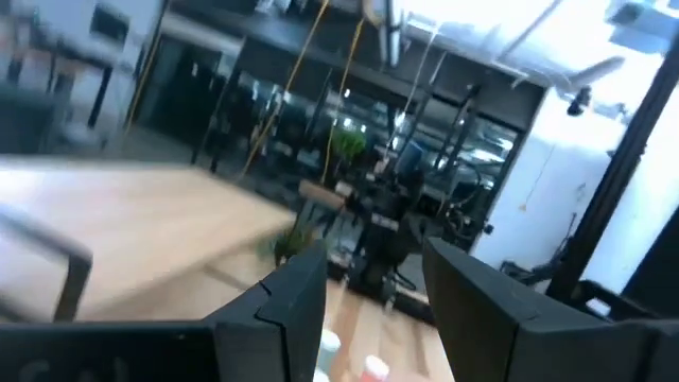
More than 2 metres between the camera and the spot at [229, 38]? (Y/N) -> Y
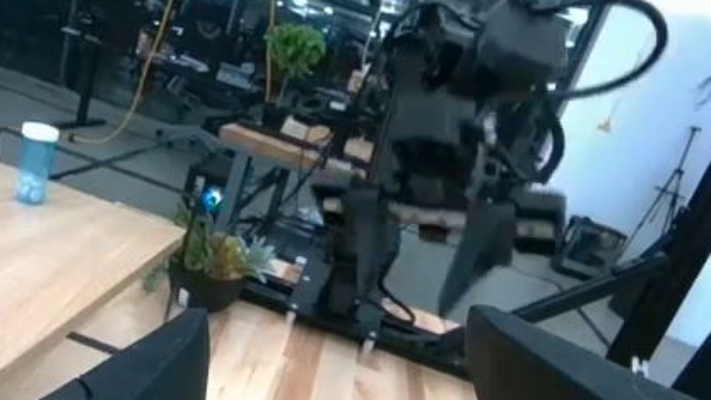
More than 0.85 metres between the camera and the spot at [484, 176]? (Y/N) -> N
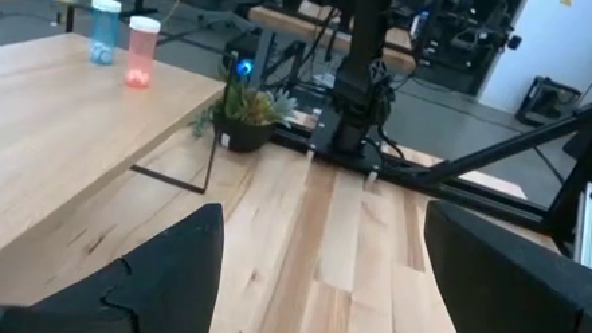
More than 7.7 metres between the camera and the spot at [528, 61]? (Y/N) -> N
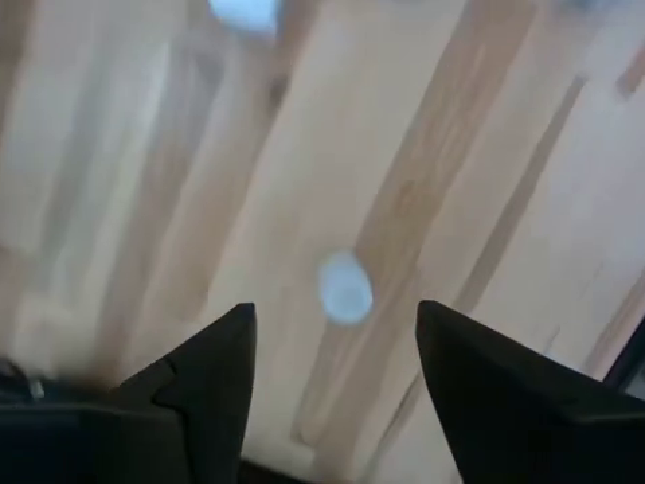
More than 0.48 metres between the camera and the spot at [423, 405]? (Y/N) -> N
